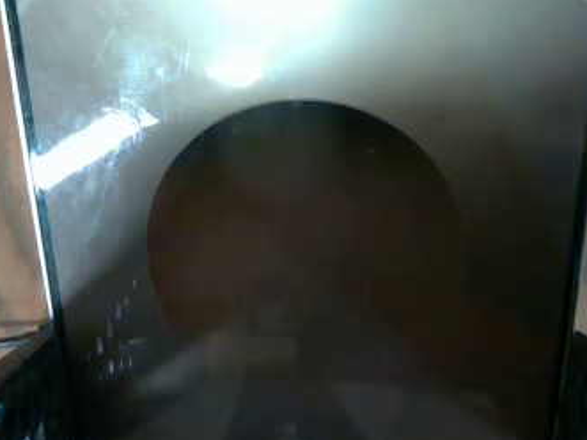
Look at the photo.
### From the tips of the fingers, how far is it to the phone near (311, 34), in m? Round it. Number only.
0.05

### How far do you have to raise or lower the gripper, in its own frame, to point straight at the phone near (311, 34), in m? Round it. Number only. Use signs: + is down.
-0.05

